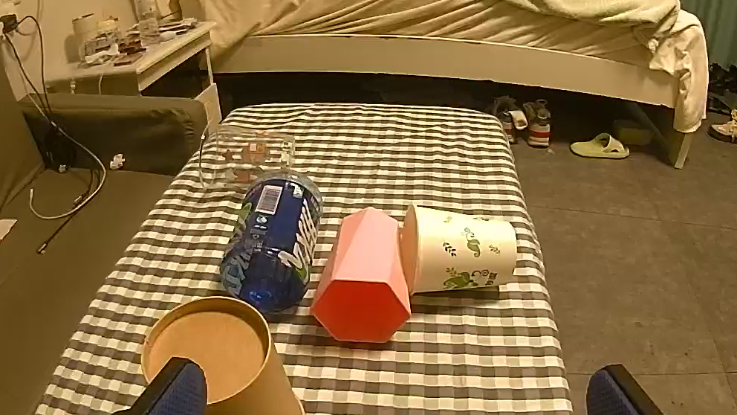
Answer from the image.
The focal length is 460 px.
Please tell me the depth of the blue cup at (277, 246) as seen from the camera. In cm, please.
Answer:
~32.0 centimetres
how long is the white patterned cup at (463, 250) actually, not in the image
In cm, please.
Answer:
~9.0 centimetres
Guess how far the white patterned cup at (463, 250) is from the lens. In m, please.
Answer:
~0.335 metres
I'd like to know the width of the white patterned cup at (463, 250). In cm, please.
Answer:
~5.8 centimetres
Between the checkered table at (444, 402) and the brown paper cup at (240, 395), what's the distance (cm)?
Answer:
~14.3 centimetres
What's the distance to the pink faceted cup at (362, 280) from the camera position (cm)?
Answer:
~29.8 centimetres
